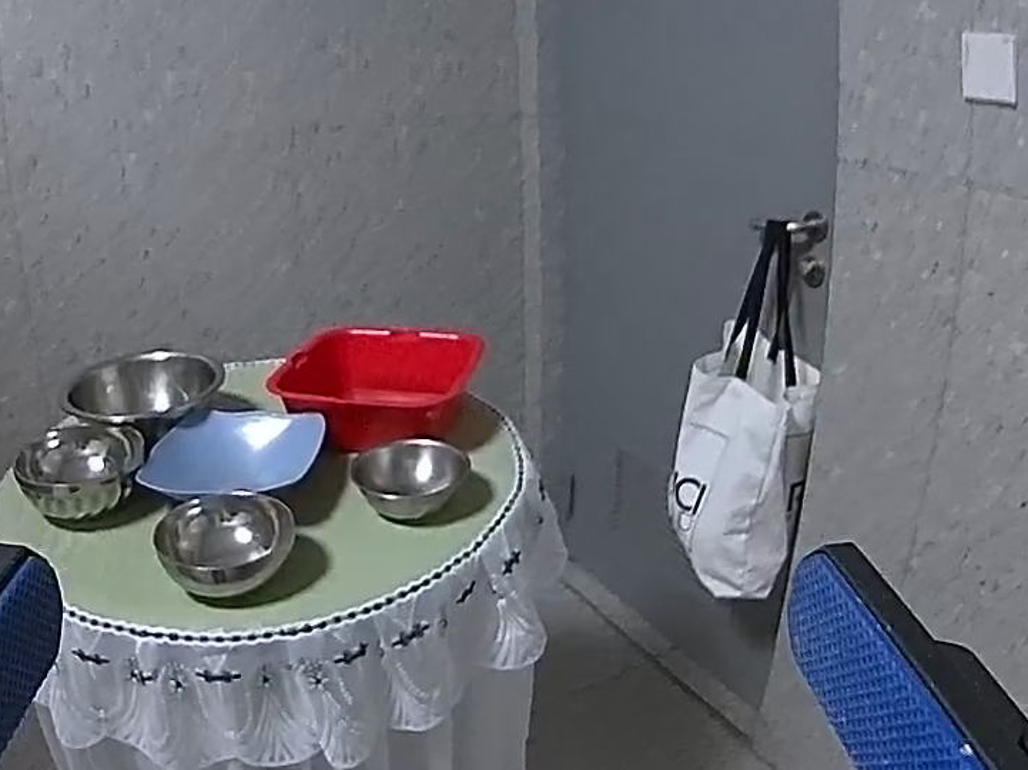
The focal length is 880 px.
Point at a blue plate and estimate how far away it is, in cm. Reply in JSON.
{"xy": [220, 449], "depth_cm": 88.2}
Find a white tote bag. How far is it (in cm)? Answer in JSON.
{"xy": [750, 411], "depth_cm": 133.0}
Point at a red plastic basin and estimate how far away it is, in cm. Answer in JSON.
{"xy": [378, 365], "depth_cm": 109.5}
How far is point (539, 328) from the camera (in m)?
2.180
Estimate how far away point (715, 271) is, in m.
1.598
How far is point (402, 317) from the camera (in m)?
2.047
